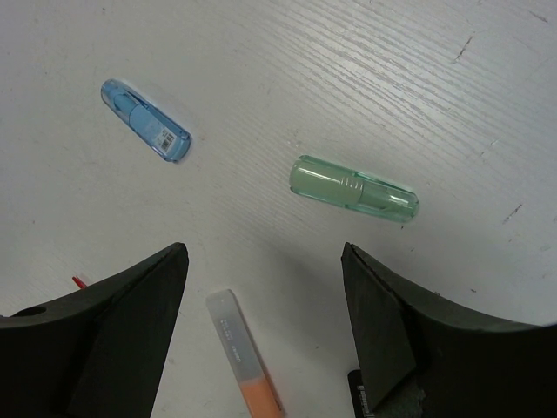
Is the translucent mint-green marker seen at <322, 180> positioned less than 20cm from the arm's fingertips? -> Yes
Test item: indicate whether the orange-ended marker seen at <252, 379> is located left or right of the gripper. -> Left
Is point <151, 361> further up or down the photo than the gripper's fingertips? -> Down
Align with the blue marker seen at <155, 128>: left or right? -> Left
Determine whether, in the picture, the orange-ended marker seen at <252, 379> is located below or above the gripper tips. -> Below
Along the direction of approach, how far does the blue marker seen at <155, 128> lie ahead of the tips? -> 13.0cm
